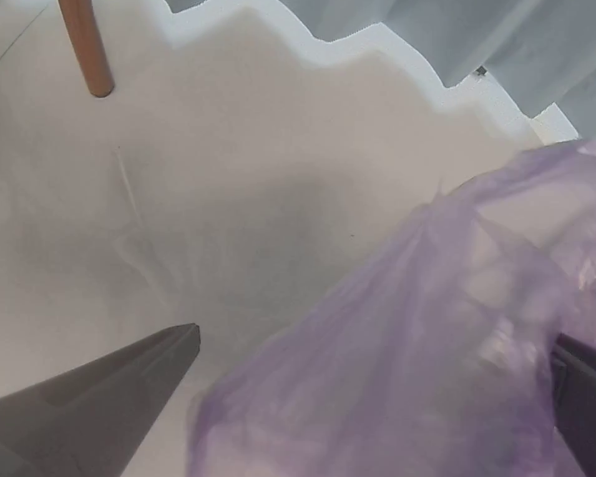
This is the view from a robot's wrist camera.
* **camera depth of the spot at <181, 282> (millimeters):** 268
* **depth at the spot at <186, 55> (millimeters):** 329
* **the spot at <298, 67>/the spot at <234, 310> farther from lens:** spot at <298, 67>
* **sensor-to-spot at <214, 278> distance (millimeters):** 276
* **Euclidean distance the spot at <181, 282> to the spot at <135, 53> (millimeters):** 259
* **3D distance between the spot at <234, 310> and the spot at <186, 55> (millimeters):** 282
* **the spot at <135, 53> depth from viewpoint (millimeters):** 312
